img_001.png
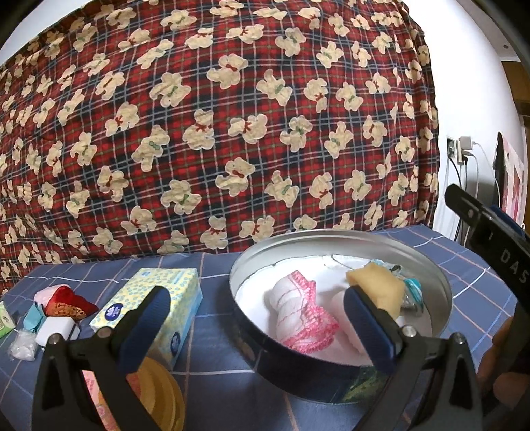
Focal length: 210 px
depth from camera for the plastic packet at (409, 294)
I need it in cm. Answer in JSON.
{"answer_cm": 18.7}
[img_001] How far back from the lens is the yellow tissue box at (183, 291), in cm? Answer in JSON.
{"answer_cm": 21.0}
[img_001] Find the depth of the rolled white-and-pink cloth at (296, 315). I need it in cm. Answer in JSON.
{"answer_cm": 18.0}
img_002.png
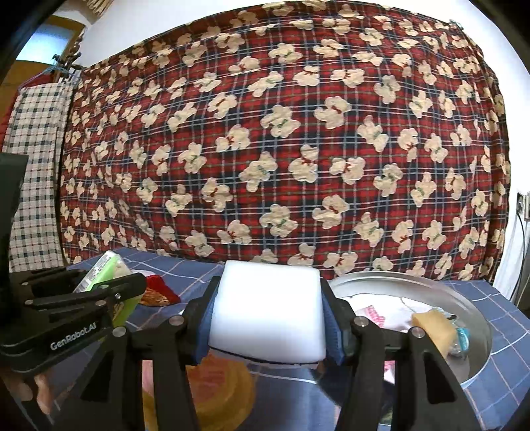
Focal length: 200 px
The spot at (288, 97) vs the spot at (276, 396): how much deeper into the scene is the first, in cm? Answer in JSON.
{"answer_cm": 20.3}
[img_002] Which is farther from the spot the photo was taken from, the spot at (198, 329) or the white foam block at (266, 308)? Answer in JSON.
{"answer": "white foam block at (266, 308)"}
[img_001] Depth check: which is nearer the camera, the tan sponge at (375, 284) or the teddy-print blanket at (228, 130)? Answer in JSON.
{"answer": "tan sponge"}
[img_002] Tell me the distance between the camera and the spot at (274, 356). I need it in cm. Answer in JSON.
{"answer_cm": 7.8}
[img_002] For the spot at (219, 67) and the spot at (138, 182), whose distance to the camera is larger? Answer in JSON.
{"answer": "spot at (138, 182)"}
